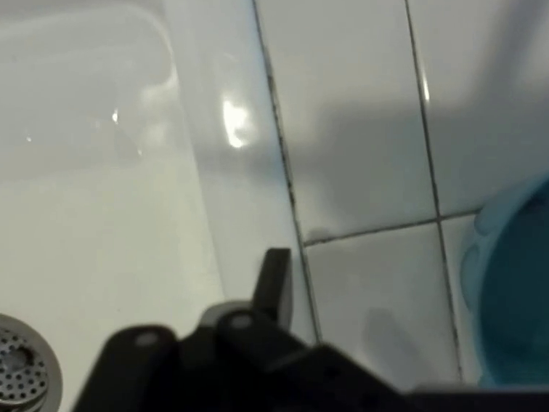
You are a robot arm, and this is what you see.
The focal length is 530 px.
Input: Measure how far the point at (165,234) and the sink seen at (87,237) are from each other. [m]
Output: 0.057 metres
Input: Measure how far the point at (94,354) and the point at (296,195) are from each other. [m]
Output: 0.287 metres
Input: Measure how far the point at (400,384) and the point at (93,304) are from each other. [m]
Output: 0.277 metres
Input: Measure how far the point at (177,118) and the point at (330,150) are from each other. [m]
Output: 0.217 metres
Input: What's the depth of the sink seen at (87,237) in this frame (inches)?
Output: 16.3 inches
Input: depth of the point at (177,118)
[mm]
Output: 399 millimetres
